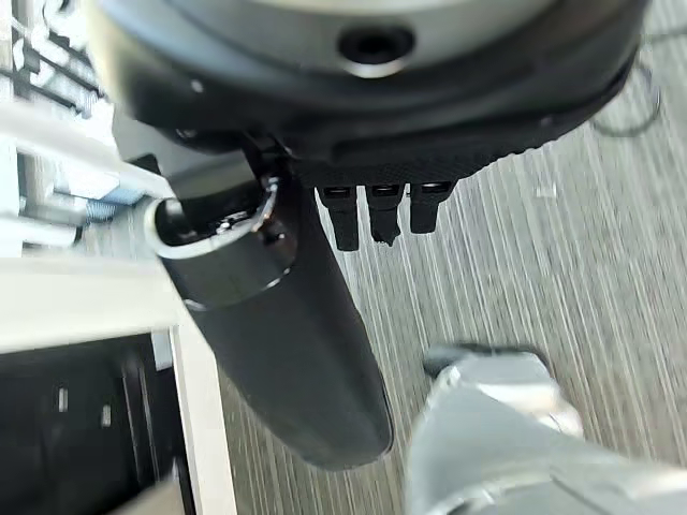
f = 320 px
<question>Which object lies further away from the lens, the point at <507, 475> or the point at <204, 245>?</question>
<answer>Out of the point at <507, 475> and the point at <204, 245>, the one further from the camera is the point at <507, 475>.</answer>
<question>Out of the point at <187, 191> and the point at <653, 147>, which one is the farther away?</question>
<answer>Between the point at <187, 191> and the point at <653, 147>, the more distant from the lens is the point at <653, 147>.</answer>
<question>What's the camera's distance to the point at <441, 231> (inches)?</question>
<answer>The point at <441, 231> is at a depth of 25.0 in.</answer>
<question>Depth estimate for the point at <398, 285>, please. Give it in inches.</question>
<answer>The point at <398, 285> sits 25.7 in from the camera.</answer>
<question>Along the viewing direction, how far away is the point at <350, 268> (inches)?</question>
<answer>The depth at the point at <350, 268> is 27.0 in.</answer>
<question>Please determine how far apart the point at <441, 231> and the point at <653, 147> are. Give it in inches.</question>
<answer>Going straight from the point at <441, 231> to the point at <653, 147> covers 14.7 in.</answer>
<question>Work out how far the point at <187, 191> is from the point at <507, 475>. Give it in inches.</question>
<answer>From the point at <187, 191> to the point at <507, 475> it is 7.5 in.</answer>
